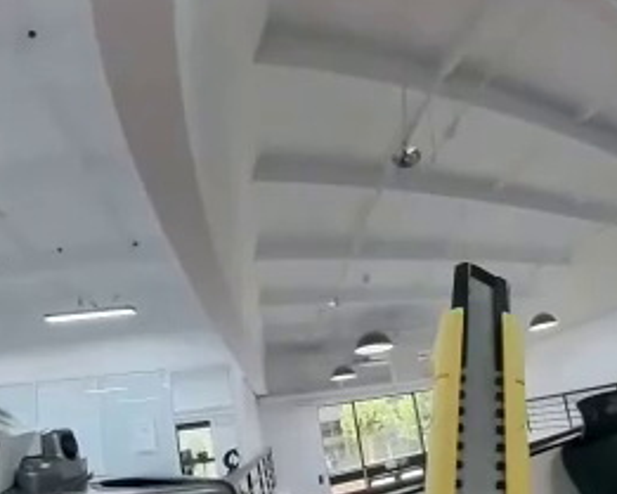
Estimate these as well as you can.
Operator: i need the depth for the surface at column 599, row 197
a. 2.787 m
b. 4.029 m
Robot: b
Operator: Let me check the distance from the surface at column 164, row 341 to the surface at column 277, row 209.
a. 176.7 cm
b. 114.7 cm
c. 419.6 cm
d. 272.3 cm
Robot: d
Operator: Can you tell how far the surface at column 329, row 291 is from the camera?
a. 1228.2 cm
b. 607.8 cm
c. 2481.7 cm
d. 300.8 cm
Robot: b
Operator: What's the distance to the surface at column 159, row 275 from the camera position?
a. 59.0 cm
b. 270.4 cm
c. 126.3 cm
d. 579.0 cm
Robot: d
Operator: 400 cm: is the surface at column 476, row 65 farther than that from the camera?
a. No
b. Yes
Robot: a
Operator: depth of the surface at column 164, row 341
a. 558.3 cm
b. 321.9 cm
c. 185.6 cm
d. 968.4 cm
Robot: a
